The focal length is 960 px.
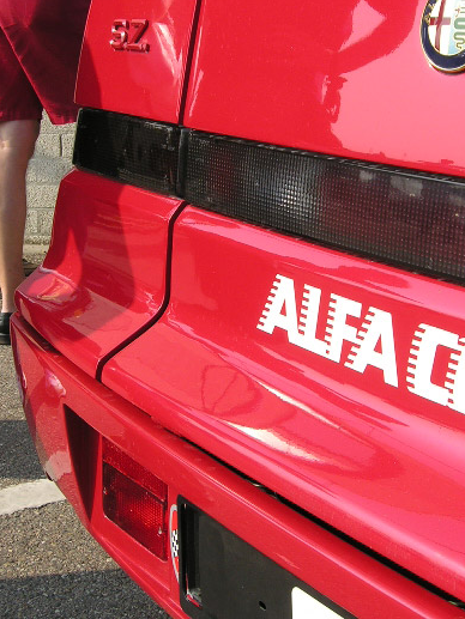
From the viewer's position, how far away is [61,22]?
292 centimetres

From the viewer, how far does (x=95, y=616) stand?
1.93 m

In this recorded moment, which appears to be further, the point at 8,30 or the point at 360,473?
the point at 8,30

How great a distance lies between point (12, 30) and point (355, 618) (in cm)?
233

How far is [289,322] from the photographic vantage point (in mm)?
1234

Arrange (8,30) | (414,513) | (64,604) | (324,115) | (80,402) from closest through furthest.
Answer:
(414,513) < (324,115) < (80,402) < (64,604) < (8,30)

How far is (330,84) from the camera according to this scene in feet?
3.87

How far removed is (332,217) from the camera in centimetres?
119

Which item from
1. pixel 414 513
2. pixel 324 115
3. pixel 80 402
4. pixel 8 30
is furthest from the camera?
pixel 8 30

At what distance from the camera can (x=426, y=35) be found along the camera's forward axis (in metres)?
1.05

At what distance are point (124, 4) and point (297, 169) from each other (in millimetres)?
546

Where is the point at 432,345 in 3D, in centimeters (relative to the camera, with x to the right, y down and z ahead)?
(22, 4, 105)

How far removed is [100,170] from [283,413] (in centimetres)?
70

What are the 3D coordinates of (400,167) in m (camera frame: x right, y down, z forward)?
(0.20, -0.17, 1.10)

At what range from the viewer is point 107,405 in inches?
55.6

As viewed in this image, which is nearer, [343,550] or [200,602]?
[343,550]

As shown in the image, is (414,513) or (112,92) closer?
(414,513)

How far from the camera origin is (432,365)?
1.05 meters

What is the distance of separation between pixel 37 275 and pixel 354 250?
838 millimetres

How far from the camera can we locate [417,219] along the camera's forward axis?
109 centimetres

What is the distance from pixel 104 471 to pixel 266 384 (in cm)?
38

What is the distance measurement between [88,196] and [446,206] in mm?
813

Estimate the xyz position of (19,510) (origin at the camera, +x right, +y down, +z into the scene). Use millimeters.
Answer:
(-496, 465, 2334)
